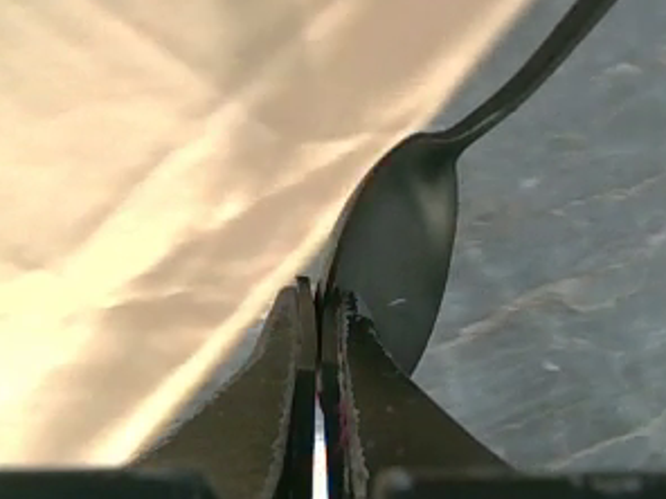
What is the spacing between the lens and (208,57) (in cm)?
22.2

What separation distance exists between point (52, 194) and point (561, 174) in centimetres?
14.8

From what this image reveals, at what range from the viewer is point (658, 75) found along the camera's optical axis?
26.3 cm

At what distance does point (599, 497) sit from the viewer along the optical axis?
34mm

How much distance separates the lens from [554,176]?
0.879 ft

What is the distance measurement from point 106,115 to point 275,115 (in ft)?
0.143

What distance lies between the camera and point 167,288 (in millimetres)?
248

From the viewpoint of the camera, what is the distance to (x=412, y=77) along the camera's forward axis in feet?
0.774

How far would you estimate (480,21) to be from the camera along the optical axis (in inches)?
9.17

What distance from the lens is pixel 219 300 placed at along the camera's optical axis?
9.98 inches

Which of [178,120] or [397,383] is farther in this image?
[178,120]

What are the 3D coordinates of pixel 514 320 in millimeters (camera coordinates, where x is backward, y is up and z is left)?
(-287, -22, -59)

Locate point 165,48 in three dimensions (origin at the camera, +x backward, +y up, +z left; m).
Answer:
(-0.219, 0.051, 0.042)

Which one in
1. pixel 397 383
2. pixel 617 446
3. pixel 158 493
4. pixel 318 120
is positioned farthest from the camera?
pixel 617 446

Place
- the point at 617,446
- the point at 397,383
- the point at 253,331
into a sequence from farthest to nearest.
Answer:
the point at 617,446 > the point at 253,331 > the point at 397,383

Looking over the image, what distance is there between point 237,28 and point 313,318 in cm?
11.6

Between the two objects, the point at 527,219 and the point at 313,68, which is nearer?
the point at 313,68

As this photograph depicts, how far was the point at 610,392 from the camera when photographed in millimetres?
312

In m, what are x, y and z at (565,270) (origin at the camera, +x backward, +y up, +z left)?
(-0.284, -0.006, -0.075)

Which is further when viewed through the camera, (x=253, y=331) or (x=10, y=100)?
(x=253, y=331)

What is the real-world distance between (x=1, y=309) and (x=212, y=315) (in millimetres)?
57

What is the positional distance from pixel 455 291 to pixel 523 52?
0.250 feet
